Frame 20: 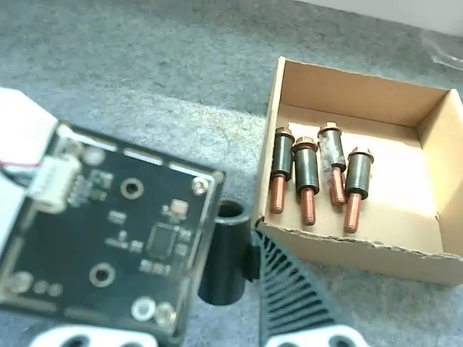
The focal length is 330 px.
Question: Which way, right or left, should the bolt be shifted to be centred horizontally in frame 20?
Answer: left

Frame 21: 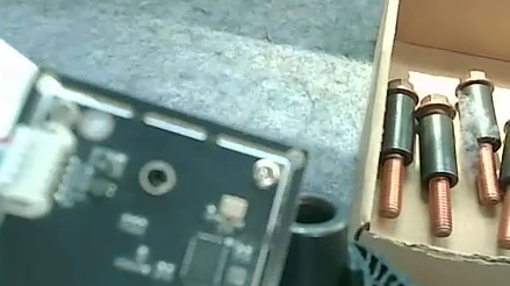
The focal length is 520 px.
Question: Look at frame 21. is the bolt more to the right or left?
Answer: right

